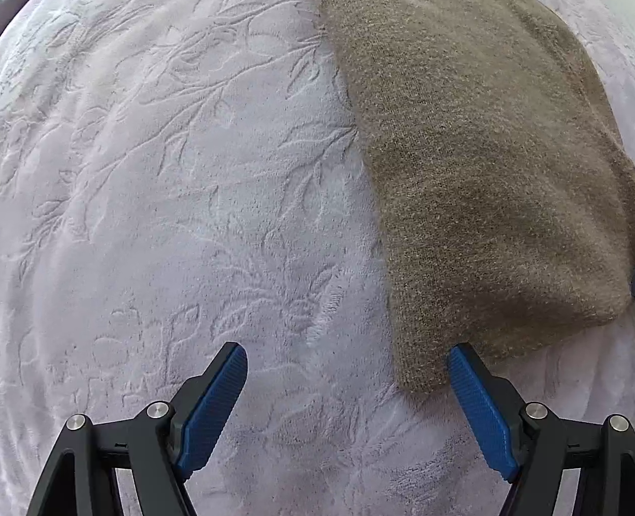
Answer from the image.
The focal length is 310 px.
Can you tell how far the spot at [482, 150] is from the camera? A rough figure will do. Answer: Depth: 15 cm.
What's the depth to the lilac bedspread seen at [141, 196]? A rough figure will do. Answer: Roughly 20 cm from the viewpoint.
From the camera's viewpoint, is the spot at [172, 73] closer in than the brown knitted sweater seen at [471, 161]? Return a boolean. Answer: False
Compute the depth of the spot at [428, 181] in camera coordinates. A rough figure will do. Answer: Its depth is about 15 cm.
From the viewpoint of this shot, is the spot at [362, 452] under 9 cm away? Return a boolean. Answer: False
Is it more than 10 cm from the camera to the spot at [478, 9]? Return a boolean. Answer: True
